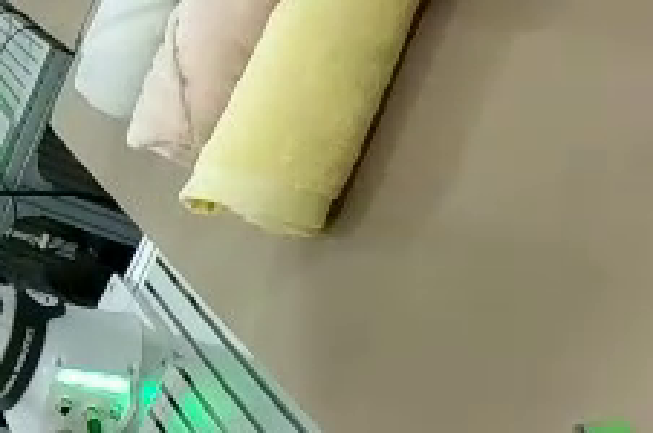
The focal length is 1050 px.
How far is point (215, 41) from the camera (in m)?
0.702
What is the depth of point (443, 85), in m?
0.551
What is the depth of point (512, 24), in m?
0.517
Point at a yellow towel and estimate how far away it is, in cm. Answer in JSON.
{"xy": [278, 157], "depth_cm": 55.9}
